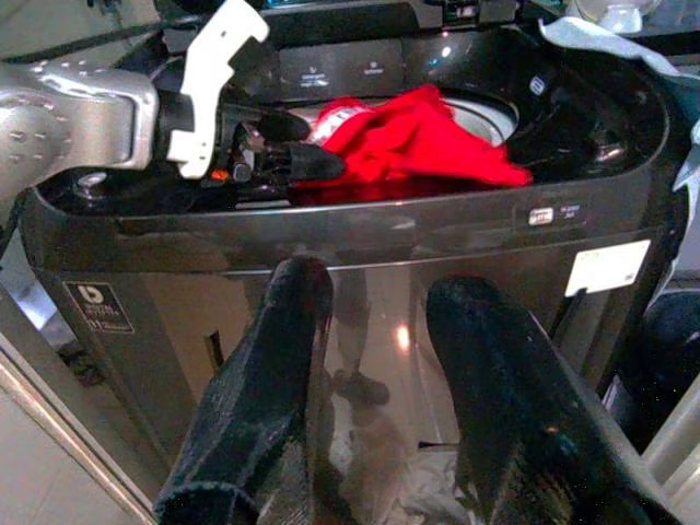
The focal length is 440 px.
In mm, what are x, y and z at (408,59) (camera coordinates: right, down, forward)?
(84, -282, 635)

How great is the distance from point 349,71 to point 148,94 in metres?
0.445

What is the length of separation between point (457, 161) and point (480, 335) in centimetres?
31.5

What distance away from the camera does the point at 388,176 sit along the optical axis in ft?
1.289

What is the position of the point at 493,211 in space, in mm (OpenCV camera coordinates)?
(99, -31, 305)

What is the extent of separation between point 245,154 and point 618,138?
0.925 feet

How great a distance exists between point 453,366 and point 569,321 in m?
0.332

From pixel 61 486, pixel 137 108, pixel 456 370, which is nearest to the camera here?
pixel 456 370

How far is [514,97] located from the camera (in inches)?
21.19

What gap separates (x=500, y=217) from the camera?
0.307m

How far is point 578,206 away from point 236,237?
0.234 meters

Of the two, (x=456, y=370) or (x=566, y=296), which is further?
(x=566, y=296)

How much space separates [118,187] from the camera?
360mm

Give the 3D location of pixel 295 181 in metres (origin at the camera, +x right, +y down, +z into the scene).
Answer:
(-0.044, -0.061, 0.359)

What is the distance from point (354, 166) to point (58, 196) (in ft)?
0.785

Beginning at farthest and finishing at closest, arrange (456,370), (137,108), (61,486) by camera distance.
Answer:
1. (61,486)
2. (137,108)
3. (456,370)

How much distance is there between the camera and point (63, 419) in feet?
1.491

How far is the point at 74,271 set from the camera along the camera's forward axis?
1.113 ft

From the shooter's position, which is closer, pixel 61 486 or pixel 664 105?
pixel 664 105

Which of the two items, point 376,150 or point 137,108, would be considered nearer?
point 137,108

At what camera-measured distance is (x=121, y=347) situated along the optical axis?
1.262ft

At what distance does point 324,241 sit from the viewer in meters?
0.307

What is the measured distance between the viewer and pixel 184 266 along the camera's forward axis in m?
0.319
